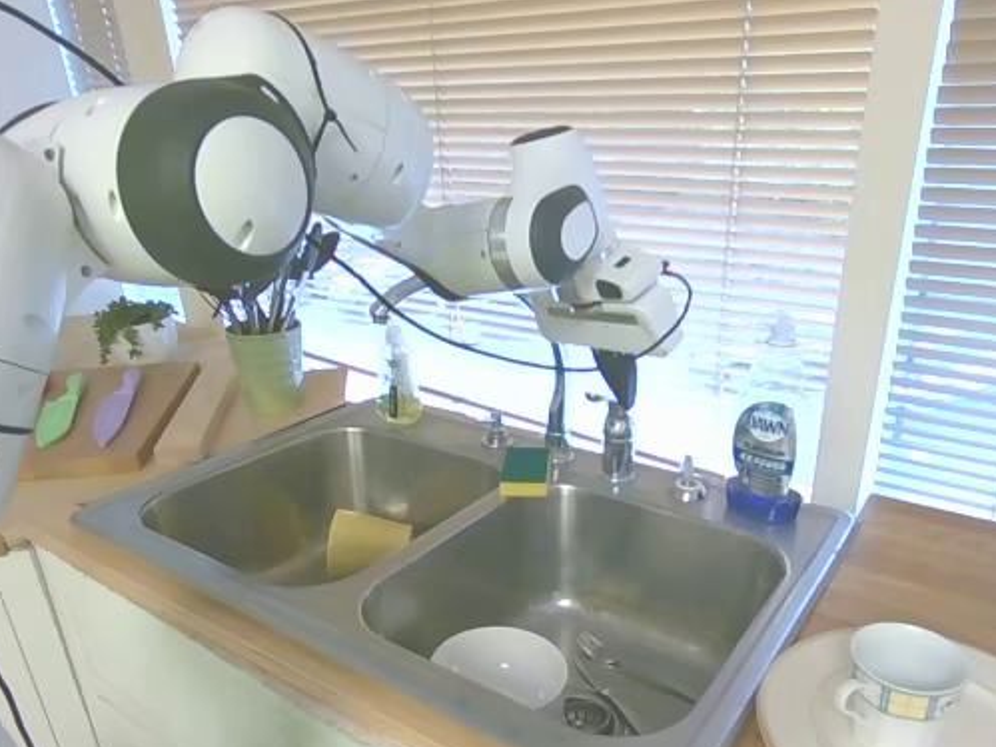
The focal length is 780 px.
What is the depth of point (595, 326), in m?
0.898
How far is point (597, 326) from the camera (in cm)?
89.5
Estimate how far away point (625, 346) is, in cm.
88.3
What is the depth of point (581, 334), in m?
0.926
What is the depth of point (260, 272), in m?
0.425
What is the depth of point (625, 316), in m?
0.854
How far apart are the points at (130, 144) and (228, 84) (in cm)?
6.1
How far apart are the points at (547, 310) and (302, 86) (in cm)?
49.8
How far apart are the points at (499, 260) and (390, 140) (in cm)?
22.3
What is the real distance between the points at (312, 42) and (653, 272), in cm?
43.0
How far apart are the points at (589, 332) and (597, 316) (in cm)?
2.9
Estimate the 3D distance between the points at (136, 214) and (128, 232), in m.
0.018
